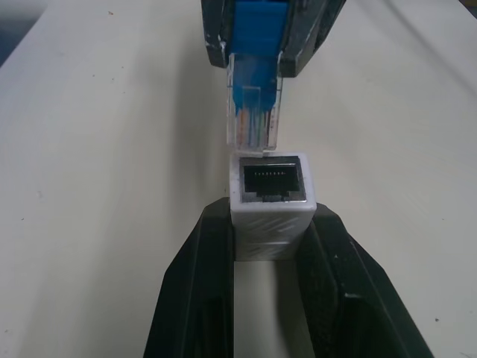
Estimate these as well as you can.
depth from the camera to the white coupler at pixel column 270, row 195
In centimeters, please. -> 7.4 cm
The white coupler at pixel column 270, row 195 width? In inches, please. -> 0.8 in
